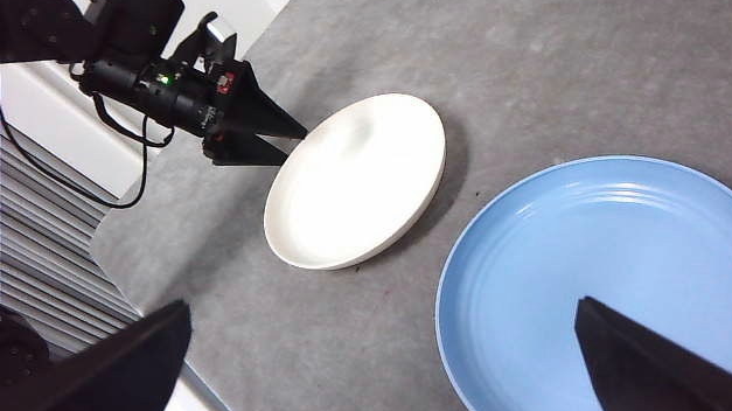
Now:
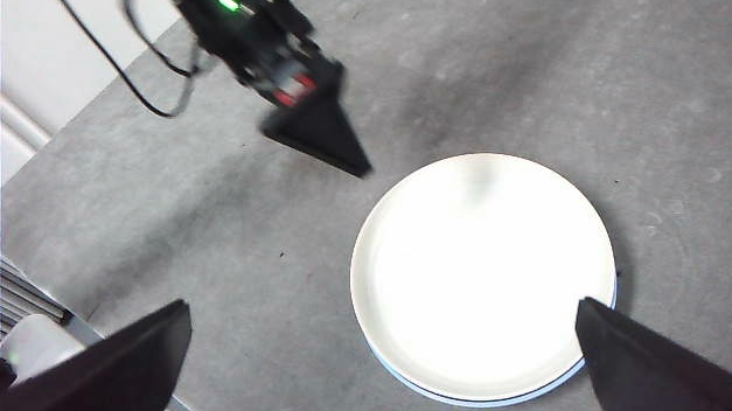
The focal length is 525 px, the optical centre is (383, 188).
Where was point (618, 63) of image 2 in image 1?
out of view
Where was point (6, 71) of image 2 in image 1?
hidden
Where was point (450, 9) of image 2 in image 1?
out of view
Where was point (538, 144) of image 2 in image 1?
[667, 116]
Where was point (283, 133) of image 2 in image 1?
moved
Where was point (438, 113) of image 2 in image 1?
[533, 92]
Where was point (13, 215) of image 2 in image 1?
[119, 236]
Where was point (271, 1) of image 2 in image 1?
moved
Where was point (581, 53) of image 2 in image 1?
out of view
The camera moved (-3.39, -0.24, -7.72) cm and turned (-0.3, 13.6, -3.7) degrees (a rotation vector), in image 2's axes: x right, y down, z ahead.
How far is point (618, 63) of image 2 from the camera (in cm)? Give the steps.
Same point in image 1: out of view, so can't triangulate
Depth by eye ≈ 52.5 cm
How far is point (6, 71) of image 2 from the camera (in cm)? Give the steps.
Same point in image 1: hidden, so can't triangulate
Depth by eye ≈ 118.6 cm
